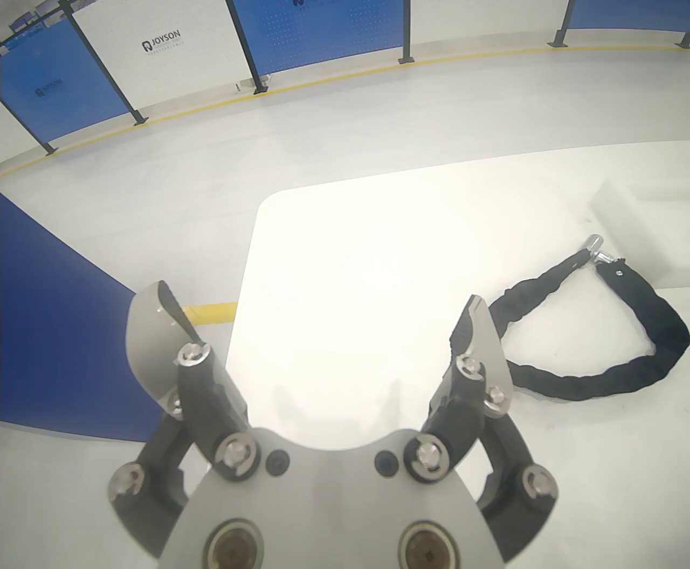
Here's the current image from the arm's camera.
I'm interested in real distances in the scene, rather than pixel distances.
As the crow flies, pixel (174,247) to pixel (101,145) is 8.0 ft.
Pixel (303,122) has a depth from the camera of 6.8 ft.
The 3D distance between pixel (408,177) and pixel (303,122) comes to 6.6 ft.
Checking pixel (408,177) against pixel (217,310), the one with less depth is pixel (408,177).
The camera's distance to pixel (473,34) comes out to 7.2 ft.
